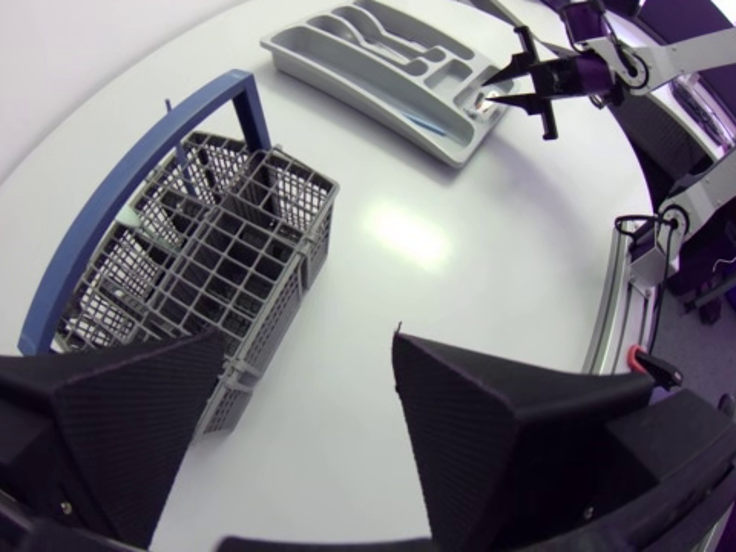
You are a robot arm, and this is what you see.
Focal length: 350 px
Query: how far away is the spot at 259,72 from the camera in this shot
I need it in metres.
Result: 0.472 metres.
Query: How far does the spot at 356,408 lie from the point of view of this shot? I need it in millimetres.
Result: 313 millimetres.
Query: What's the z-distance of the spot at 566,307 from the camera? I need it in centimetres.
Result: 38.8 centimetres.
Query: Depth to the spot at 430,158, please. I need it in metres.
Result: 0.443 metres.
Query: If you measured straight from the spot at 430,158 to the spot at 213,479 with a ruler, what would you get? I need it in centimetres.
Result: 45.3 centimetres.
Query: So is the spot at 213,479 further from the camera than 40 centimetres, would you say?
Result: No.
